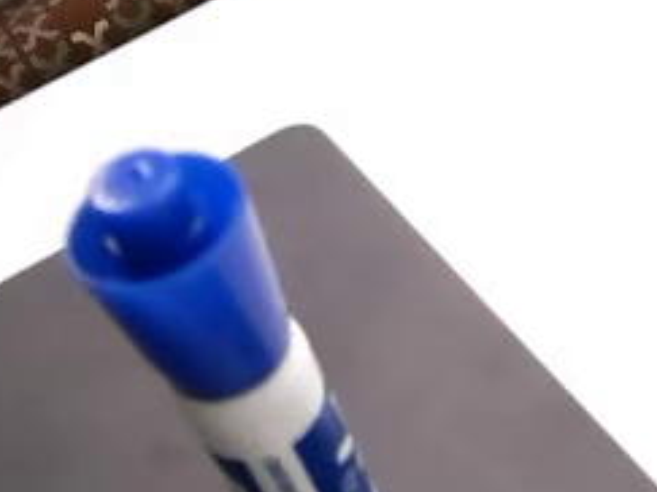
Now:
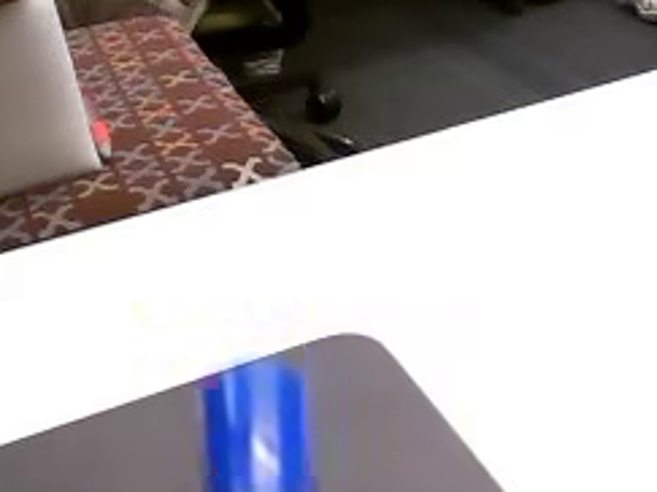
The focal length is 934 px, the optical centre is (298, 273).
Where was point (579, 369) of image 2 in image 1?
[454, 127]
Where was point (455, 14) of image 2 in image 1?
out of view
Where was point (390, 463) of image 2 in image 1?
[326, 217]
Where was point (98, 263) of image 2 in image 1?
[95, 98]
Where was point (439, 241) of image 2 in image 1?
[352, 37]
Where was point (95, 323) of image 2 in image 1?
[105, 147]
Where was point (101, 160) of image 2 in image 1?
out of view
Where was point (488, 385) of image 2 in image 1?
[390, 150]
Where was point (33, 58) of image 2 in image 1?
out of view
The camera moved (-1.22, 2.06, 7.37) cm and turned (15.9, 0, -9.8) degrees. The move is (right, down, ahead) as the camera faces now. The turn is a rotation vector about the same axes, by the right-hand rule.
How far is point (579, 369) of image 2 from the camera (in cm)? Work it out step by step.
Match in image 1: (454, 127)
Lens distortion: small
Corrected for the turn = (454, 127) rotated by (-15.9, 0, 9.8) degrees = (454, 415)
Shift in x = 454 − 579 = -125 px
Pixels from centre = 454 − 298 = 156 px
Depth = (focal length × move right − pixels from centre × move ahead) ÷ shift = (934 × (-1.22) − 156 × 7.37) ÷ (-125) = (-1139.48 − 1149.72) ÷ (-125) = -2289.2 ÷ (-125) = 18.3 cm
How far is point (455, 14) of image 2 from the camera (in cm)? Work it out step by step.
Match in image 1: out of view, so can't triangulate
Depth by eye ≈ 241.9 cm
